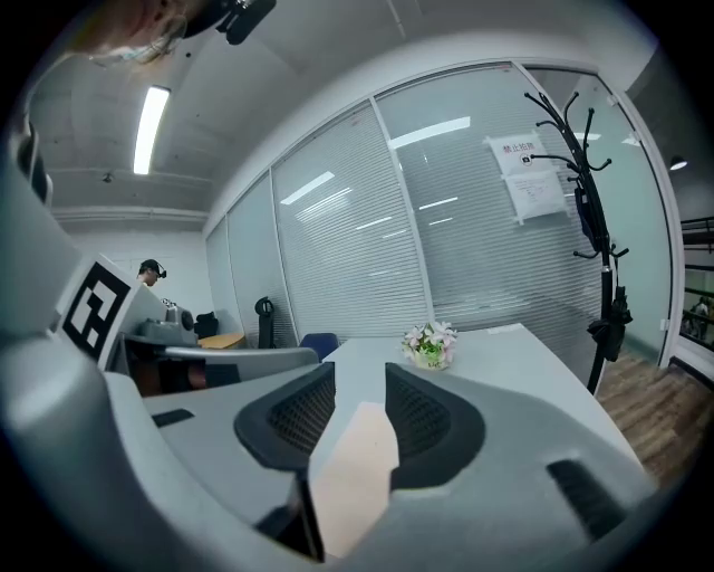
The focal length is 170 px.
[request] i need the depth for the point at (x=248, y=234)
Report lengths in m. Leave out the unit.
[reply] 1.60
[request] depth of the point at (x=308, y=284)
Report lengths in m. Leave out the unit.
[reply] 1.23
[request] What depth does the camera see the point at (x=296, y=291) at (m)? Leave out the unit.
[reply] 1.30
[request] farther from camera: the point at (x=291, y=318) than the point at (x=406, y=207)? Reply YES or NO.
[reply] YES
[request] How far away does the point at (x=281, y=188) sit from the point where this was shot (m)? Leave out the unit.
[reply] 1.30
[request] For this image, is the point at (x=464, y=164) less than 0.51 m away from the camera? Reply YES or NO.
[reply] NO
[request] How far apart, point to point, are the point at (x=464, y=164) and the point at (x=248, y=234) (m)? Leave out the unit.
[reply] 1.97
